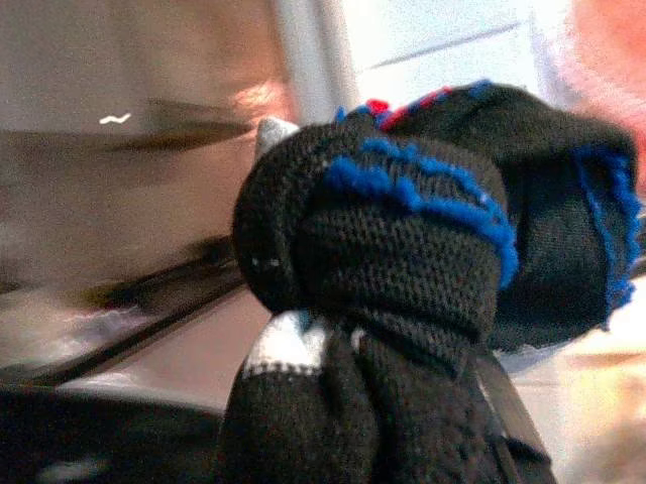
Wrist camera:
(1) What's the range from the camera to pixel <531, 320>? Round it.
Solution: approx. 8 centimeters
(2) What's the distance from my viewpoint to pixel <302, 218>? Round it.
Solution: approx. 6 centimeters
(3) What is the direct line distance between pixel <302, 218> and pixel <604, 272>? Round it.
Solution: approx. 6 centimeters
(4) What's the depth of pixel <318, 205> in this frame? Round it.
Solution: approx. 6 centimeters
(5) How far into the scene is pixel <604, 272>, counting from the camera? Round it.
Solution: approx. 8 centimeters
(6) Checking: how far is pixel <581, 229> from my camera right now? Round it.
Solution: approx. 8 centimeters
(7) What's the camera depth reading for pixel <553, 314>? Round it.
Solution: approx. 8 centimeters
